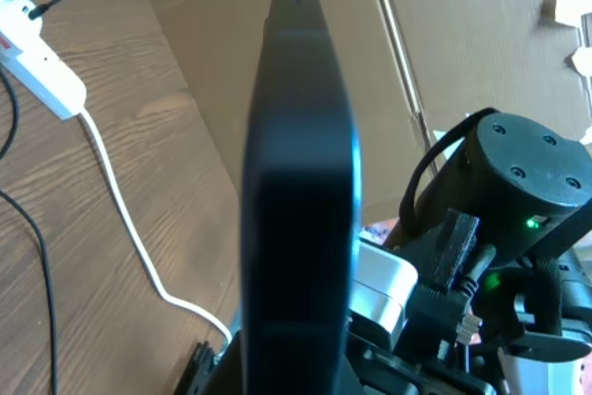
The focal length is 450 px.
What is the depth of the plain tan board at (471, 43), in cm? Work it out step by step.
Real size ≈ 31.2 cm
Endpoints: (406, 43), (577, 43)
Size in the image = 577 − 406 = 171 px
Depth = focal length × real size / size in the image = 450 × 31.2 / 171 = 82.1 cm
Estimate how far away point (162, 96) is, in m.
0.864
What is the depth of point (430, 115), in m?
0.923
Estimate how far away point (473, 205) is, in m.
0.205
